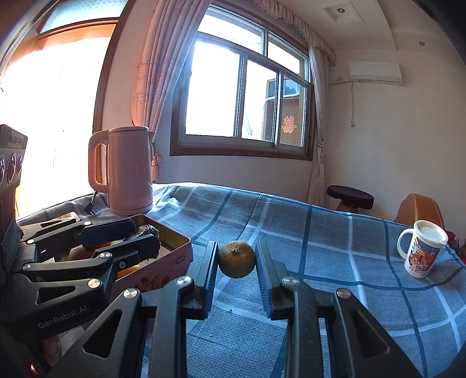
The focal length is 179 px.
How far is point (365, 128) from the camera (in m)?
1.773
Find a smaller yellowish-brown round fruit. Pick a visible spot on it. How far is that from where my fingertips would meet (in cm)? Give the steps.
Where the fingertips would meet: pixel (236, 249), depth: about 12.9 cm
Smaller yellowish-brown round fruit: pixel (236, 259), depth: about 10.9 cm
Ahead = object depth - fingertip depth = 10.9 - 12.9 = -2.0 cm
Right of the fingertips: about 0.0 cm
Down from the fingertips: about 0.1 cm
Distance = sqrt(ahead^2 + right^2 + down^2) = sqrt((-2.0)^2 + 0.0^2 + 0.1^2) = 2.0 cm
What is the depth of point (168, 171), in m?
1.177
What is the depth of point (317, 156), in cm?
218.6
